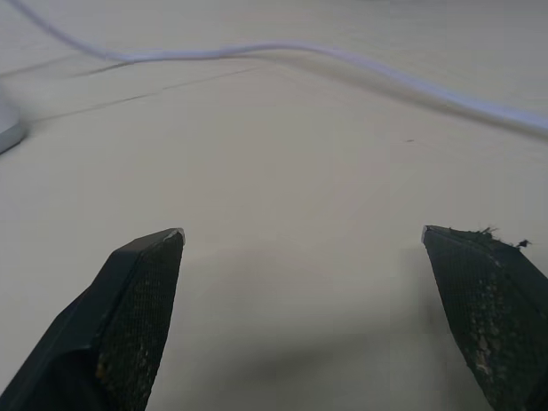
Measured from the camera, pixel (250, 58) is 229mm away.
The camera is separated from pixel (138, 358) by 69mm.
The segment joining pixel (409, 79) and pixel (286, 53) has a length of 82mm.
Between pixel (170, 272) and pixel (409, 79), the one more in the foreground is pixel (170, 272).
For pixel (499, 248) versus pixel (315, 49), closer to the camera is pixel (499, 248).
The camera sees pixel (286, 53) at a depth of 226mm.
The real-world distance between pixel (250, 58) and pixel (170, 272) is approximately 181mm.
